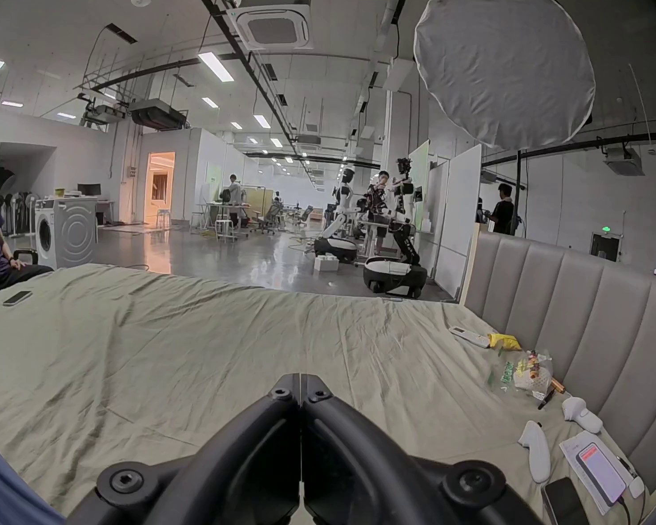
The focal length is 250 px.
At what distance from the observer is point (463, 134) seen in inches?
235.15

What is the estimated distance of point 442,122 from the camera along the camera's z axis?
5828 mm

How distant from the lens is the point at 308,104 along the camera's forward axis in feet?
22.556

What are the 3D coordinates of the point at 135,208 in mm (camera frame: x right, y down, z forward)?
(-5758, -1702, 6040)

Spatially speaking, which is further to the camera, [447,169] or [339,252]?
[339,252]

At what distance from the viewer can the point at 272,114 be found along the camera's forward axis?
6794mm

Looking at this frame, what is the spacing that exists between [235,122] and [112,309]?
8.008 metres

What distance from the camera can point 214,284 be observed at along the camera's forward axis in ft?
3.131

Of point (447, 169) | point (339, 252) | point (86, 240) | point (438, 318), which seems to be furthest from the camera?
point (339, 252)

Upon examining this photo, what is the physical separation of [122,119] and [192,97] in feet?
7.509

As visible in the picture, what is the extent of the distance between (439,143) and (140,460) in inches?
293.80

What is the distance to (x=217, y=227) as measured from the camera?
5.092m

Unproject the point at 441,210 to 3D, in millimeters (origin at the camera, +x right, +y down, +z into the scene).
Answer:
(1647, -752, 3396)

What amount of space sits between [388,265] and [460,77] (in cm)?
204.3

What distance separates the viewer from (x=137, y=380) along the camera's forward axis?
35.4 centimetres

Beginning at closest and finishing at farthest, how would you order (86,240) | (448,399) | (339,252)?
(448,399)
(86,240)
(339,252)

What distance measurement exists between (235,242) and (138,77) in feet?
19.458

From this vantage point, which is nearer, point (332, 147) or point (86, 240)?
point (86, 240)

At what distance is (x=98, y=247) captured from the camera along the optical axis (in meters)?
3.451

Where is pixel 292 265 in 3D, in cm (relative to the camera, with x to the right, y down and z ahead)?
(-53.8, 5.0, 379.8)

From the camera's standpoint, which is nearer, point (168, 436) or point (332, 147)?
point (168, 436)

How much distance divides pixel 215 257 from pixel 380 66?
6034 mm

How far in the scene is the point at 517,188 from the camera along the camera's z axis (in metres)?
1.151
